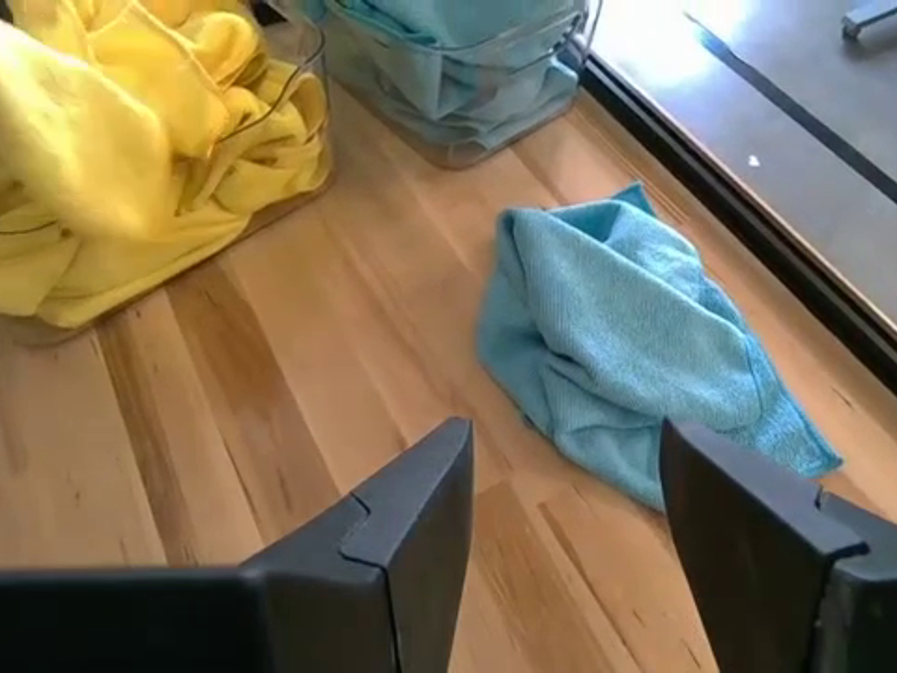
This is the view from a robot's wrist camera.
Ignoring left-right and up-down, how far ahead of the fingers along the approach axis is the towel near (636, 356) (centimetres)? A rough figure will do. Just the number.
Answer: 22
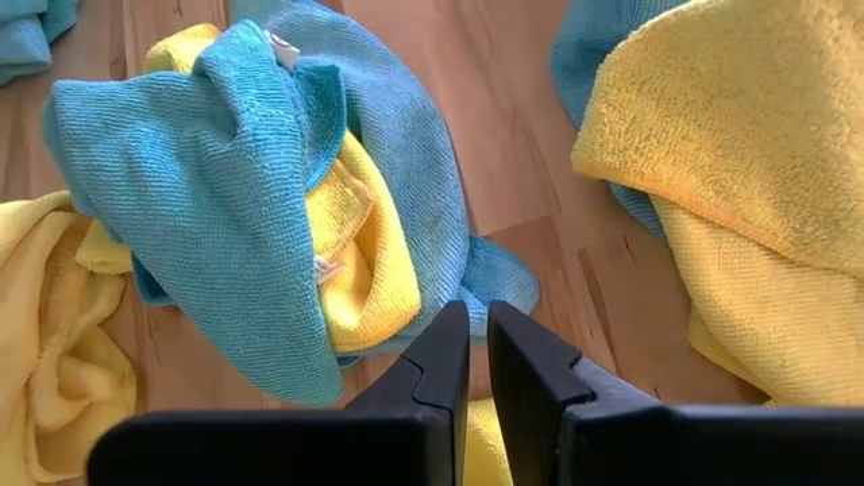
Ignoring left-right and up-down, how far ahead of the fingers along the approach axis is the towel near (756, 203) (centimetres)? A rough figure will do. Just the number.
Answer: 7
